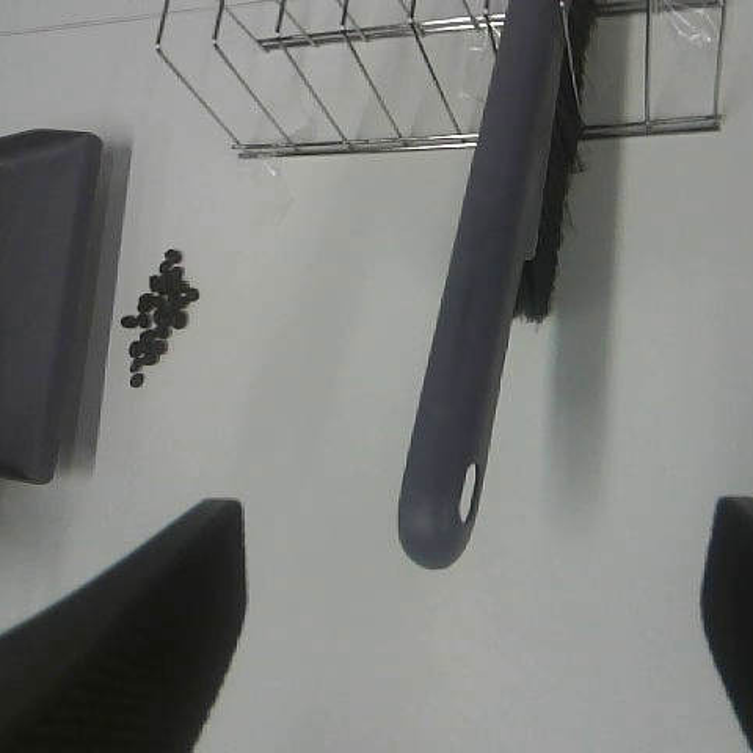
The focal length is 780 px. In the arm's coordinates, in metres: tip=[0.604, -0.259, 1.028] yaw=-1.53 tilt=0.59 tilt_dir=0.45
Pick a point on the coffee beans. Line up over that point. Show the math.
Coffee beans: at (163, 314)
Where the gripper would land: (611, 504)
Offset right in the picture ≈ -0.275 m
Offset up in the picture ≈ 0.115 m
Picture right, in the arm's axes = (cos(yaw), sin(yaw)) = (cos(-1.53), sin(-1.53)) = (0.041, -0.999)
Picture up, in the arm's axes = (-sin(yaw), cos(yaw)) = (0.999, 0.041)
Move = offset right · picture right + offset up · picture up = -0.275 · (0.041, -0.999) + 0.115 · (0.999, 0.041) = (0.104, 0.279) m
New position = tip + move = (0.604, -0.259) + (0.104, 0.279) = (0.708, 0.020) m
Length of the move = √(0.104² + 0.279²) = 0.298 m
Lined up already (within 0.02 m)? 0.298 ≥ 0.02, so no
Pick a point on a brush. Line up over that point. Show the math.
Brush: at (476, 314)
Where the gripper would land: (611, 504)
Offset right in the picture ≈ -0.042 m
Offset up in the picture ≈ 0.076 m
Picture right, in the arm's axes = (cos(yaw), sin(yaw)) = (cos(-1.53), sin(-1.53)) = (0.041, -0.999)
Picture up, in the arm's axes = (-sin(yaw), cos(yaw)) = (0.999, 0.041)
Move = offset right · picture right + offset up · picture up = -0.042 · (0.041, -0.999) + 0.076 · (0.999, 0.041) = (0.074, 0.045) m
New position = tip + move = (0.604, -0.259) + (0.074, 0.045) = (0.678, -0.214) m
Length of the move = √(0.074² + 0.045²) = 0.087 m
Lined up already (within 0.02 m)? 0.087 ≥ 0.02, so no
